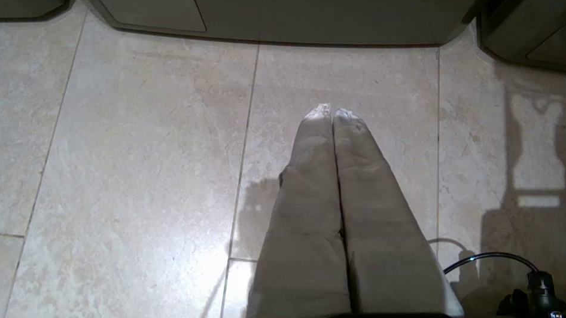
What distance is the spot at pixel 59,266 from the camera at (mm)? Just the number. 657
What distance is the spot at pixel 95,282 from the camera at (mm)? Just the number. 648
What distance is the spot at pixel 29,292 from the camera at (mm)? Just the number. 653
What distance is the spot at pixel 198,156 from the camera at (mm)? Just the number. 681
